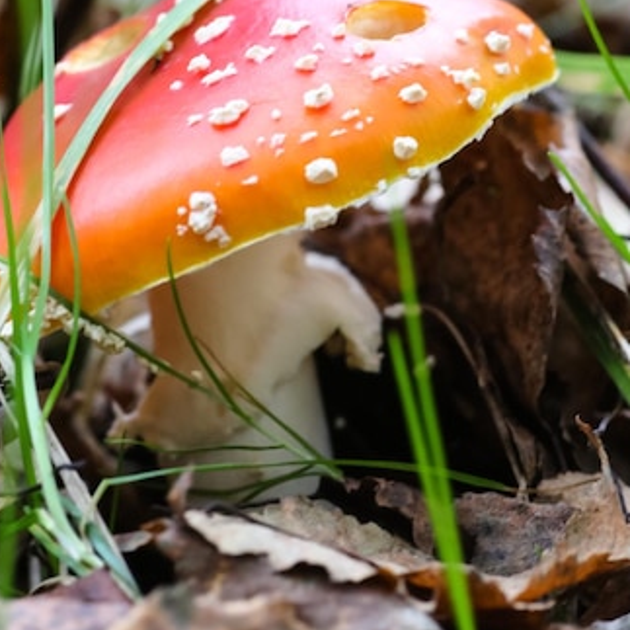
Relative to the camera, the red mushroom cap at (231, 133) sits at a depth of 11.1 inches.
Of the dry brown leaf at (277, 545) and the white mushroom stem, the one farther from the camera is the white mushroom stem.
Taking depth into account, the red mushroom cap at (231, 133) and the dry brown leaf at (277, 545) are 2.5 inches apart.
The point at (92, 289) lies at roughly 11.1 inches from the camera.
The real-world distance between the point at (92, 289) and the white mushroom stem at (250, 361) is approximately 2.3 inches.
